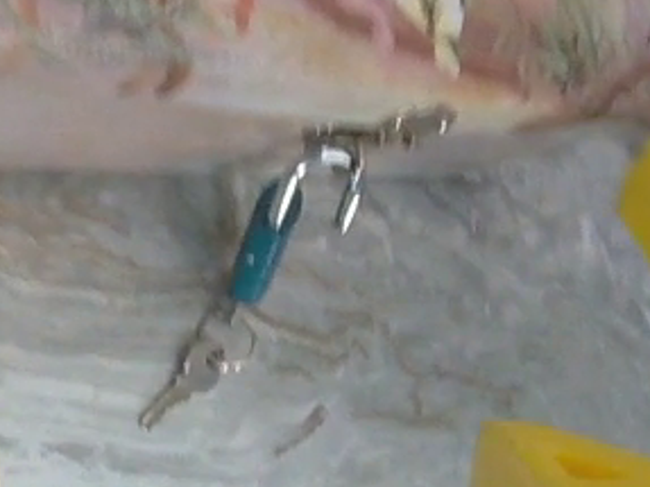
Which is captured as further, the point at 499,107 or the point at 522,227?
the point at 522,227

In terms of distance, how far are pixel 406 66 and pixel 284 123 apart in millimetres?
28

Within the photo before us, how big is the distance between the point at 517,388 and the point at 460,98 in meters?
0.175

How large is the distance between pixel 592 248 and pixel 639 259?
4.4cm

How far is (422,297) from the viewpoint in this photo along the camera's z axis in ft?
1.027

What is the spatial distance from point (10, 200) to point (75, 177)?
0.020m

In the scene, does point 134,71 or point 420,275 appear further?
point 420,275

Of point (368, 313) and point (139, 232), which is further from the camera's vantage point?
point (368, 313)

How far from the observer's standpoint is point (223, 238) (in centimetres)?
25.1

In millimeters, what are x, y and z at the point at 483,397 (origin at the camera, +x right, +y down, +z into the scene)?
(54, 53, 329)

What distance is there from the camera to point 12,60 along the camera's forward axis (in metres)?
0.120

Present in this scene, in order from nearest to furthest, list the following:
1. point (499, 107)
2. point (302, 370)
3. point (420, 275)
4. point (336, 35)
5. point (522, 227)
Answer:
point (336, 35) → point (499, 107) → point (302, 370) → point (420, 275) → point (522, 227)

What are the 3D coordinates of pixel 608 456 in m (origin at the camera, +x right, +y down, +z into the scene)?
(0.025, 0.019, 0.087)

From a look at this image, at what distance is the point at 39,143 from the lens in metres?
0.177

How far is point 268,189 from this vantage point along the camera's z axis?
0.758ft

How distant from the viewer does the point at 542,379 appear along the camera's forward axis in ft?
1.174

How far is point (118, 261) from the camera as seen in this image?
0.734 feet

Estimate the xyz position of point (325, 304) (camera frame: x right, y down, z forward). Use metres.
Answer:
(-0.001, 0.018, 0.277)

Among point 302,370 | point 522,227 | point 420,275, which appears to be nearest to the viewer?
point 302,370

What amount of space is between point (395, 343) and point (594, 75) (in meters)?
0.107

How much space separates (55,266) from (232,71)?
86 millimetres

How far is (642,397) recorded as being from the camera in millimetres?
413

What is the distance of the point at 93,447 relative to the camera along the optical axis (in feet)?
0.691
